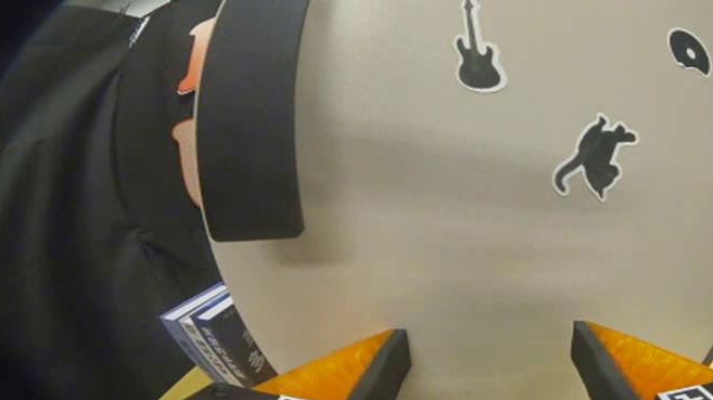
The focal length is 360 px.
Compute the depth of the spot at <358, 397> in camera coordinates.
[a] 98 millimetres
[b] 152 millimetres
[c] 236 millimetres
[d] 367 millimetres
a
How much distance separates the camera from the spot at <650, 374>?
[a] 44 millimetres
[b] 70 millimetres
b
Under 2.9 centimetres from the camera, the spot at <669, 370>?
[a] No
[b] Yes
a
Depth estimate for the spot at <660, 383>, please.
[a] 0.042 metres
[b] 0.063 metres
b
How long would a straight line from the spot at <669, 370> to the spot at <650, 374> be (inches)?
0.3 inches
